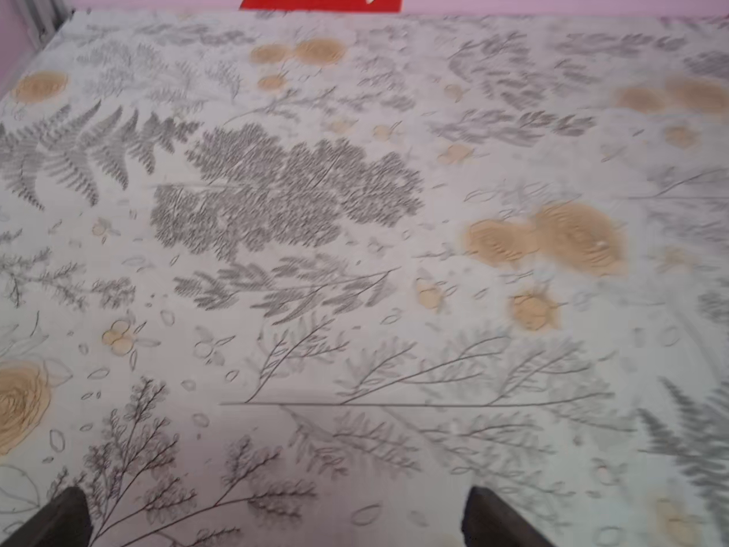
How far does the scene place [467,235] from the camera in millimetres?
219

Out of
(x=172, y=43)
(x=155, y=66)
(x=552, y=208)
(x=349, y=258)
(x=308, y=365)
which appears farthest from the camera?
(x=172, y=43)

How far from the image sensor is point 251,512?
0.131m

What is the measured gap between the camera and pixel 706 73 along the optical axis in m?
0.330

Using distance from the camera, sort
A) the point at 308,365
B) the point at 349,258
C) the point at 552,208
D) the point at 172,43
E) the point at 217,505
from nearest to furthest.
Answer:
the point at 217,505 → the point at 308,365 → the point at 349,258 → the point at 552,208 → the point at 172,43

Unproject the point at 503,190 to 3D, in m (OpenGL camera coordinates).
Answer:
(0.074, 0.043, -0.242)

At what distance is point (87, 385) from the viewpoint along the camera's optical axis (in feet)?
0.474

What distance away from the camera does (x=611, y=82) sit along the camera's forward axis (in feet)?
1.033

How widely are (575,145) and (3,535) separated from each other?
337 millimetres

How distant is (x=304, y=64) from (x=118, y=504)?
29.6 centimetres

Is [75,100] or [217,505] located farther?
[75,100]

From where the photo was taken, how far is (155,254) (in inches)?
7.36

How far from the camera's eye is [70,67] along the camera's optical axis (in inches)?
11.11

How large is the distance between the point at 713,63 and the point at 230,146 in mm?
345

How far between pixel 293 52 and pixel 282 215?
172 millimetres

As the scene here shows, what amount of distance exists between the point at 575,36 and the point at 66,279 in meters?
0.404

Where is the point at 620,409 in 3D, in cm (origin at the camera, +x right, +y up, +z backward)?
(9.7, -5.0, -17.6)

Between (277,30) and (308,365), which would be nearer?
(308,365)

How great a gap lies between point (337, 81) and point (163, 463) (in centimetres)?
26.2

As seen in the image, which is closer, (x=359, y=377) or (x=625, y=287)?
(x=359, y=377)

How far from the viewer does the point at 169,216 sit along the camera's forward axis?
0.664 ft

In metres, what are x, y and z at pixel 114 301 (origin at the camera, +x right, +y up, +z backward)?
(-0.123, -0.013, -0.168)

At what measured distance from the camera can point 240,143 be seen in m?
0.244
